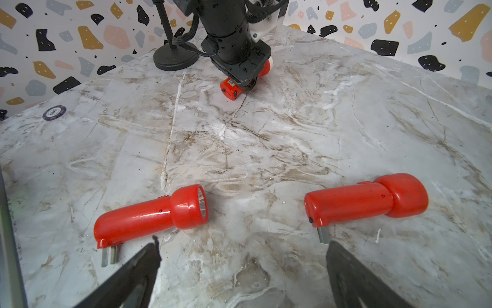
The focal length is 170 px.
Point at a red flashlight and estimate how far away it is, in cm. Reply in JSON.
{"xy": [395, 196], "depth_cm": 18.6}
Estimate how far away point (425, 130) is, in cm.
28.4
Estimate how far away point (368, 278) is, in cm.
6.7
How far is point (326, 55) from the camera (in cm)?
42.7
